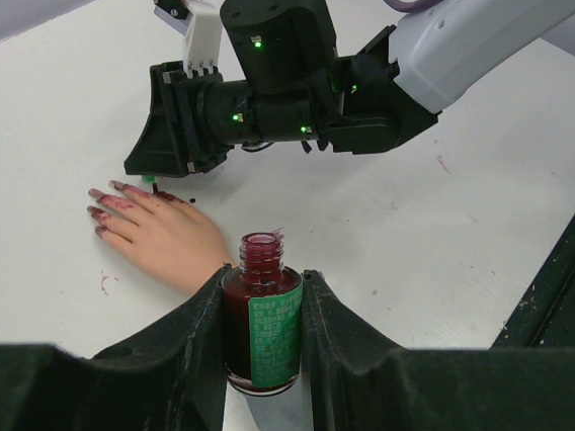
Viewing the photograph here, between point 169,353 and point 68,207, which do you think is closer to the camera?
point 169,353

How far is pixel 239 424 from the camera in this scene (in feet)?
1.074

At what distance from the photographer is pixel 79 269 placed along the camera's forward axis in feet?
1.268

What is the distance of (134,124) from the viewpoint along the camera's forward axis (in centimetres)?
48.7

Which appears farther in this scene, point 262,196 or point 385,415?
point 262,196

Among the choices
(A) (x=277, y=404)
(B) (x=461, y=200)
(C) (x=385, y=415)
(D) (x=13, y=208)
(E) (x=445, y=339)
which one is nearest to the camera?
(C) (x=385, y=415)

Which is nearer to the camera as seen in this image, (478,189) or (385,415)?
(385,415)

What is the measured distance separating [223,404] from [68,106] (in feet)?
1.629

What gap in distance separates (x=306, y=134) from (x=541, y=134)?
0.388 metres

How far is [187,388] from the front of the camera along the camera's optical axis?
0.237 feet

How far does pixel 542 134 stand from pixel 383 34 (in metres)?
0.357

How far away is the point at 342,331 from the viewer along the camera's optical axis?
0.087 metres

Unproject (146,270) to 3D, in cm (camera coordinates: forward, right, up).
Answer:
(36.1, -12.9, -5.1)

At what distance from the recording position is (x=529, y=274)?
42.5 cm

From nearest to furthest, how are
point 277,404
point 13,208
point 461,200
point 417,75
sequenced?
point 417,75, point 277,404, point 13,208, point 461,200

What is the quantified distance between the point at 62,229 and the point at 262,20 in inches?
11.70

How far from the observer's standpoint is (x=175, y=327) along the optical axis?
0.090m

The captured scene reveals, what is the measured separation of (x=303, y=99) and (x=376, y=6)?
1.448ft

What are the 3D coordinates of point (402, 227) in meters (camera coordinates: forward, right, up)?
(0.442, 0.128, -0.013)

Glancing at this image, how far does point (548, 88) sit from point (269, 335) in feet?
2.148

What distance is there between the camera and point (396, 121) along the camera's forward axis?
0.301m

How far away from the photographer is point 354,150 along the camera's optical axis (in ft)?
1.055

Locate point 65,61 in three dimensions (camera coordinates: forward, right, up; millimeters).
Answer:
(534, -298, 207)
